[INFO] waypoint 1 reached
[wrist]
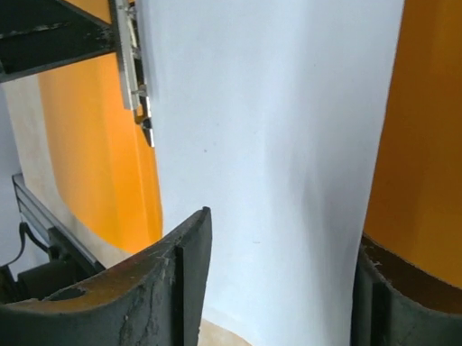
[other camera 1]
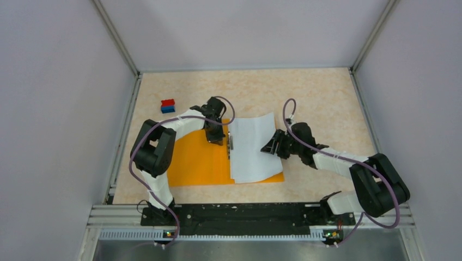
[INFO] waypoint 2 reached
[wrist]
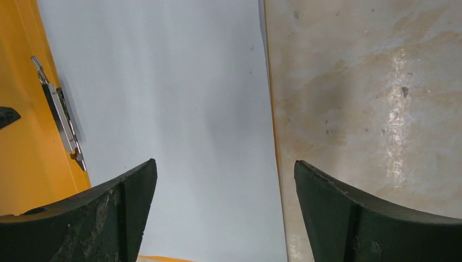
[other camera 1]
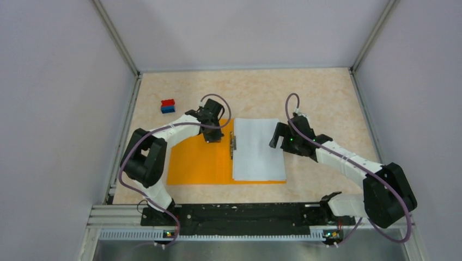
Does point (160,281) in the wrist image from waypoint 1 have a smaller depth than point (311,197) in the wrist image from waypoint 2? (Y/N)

Y

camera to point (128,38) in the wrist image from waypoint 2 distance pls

0.208 m

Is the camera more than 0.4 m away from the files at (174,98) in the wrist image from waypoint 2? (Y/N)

N

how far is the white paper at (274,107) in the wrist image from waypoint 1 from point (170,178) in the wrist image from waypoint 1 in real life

0.121 m

